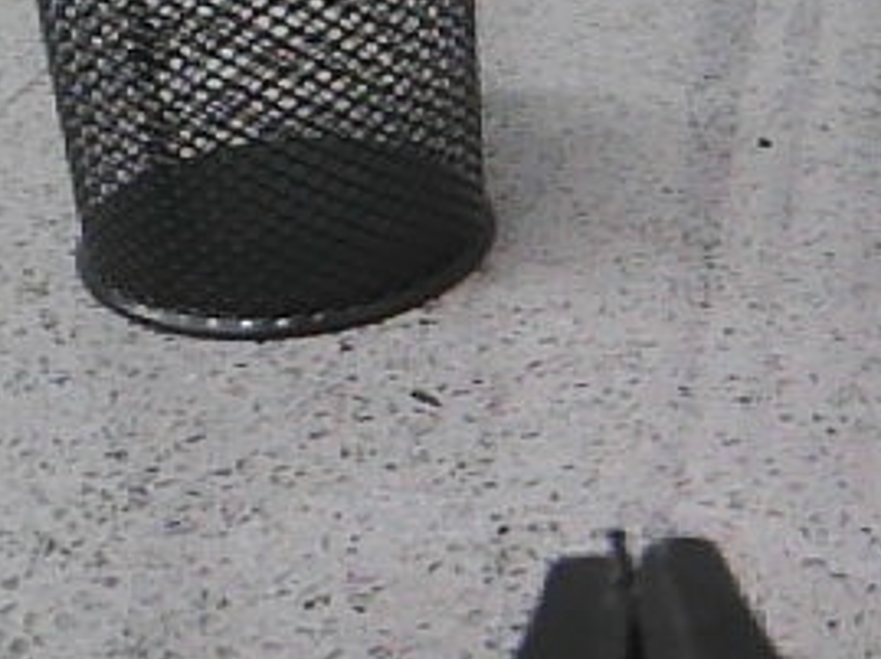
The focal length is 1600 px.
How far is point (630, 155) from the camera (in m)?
0.361
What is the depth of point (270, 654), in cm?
22.0
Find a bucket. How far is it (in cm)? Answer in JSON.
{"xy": [240, 18], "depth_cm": 26.5}
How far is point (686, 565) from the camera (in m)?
0.108
